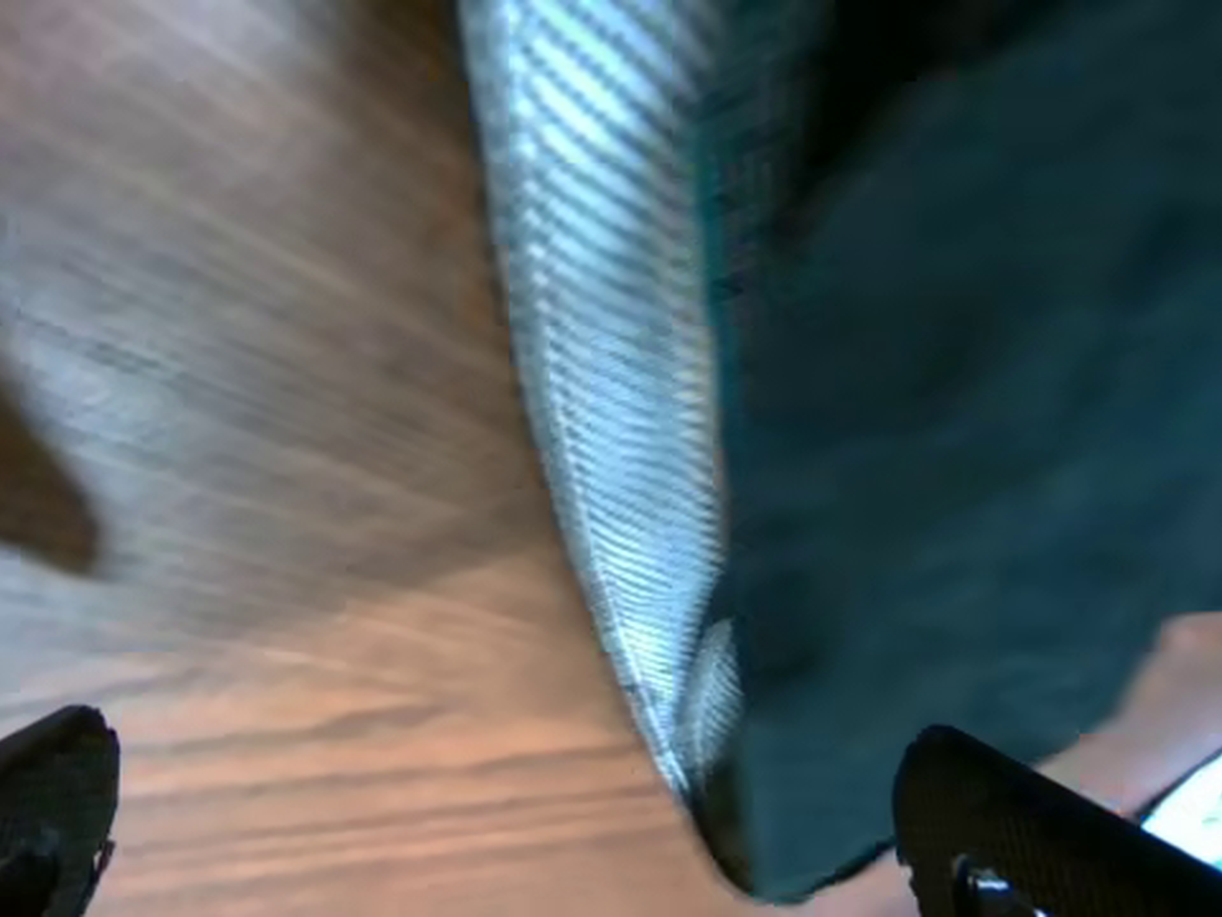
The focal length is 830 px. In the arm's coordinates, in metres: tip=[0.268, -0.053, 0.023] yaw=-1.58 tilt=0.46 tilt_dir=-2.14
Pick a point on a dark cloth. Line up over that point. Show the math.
Dark cloth: at (1014, 194)
Spot straight below the gripper: (408, 537)
Gap right in the picture ≈ 0.091 m
Gap up in the picture ≈ 0.042 m
Picture right, in the arm's axes = (cos(yaw), sin(yaw)) = (cos(-1.58), sin(-1.58)) = (-0.009, -1.000)
Picture up, in the arm's axes = (-sin(yaw), cos(yaw)) = (1.000, -0.009)
Move = gap right * picture right + gap up * picture up = 0.091 * (-0.009, -1.000) + 0.042 * (1.000, -0.009) = (0.041, -0.091) m
New position = tip + move = (0.268, -0.053) + (0.041, -0.091) = (0.309, -0.144) m
Length of the move = sqrt(0.041^2 + (-0.091)^2) = 0.100 m
Lined up before the move (within 0.02 m)? 0.100 >= 0.02, so no
